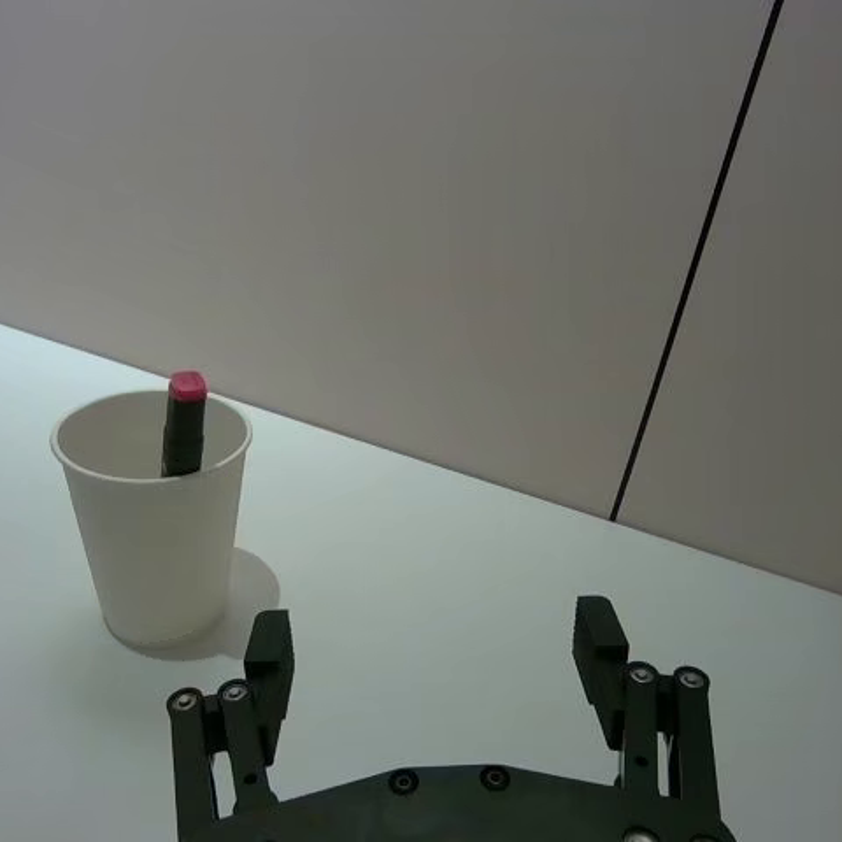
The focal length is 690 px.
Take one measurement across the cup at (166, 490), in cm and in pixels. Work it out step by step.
Real span: about 12.5 cm
Edge pixels: (137, 393), (208, 625)
Span in the image = sqrt((208 - 137)^2 + (625 - 393)^2) = 243 px
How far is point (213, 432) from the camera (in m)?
0.360
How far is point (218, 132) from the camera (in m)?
0.492
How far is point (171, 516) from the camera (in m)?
0.301
